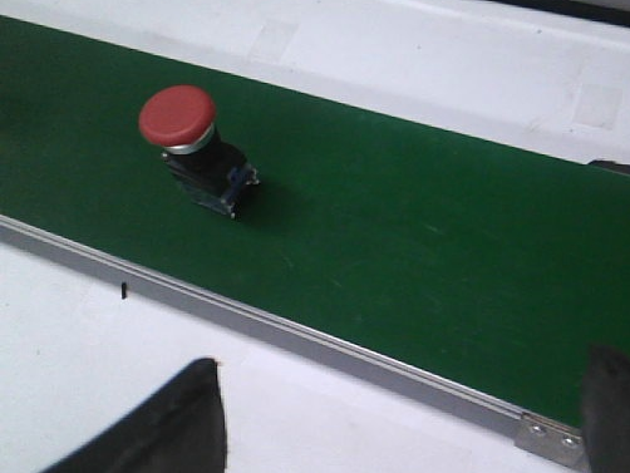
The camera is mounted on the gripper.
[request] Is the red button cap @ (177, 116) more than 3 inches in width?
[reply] no
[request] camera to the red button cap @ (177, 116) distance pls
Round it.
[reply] 12 inches
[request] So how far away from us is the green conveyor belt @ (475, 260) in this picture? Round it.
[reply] 13 inches
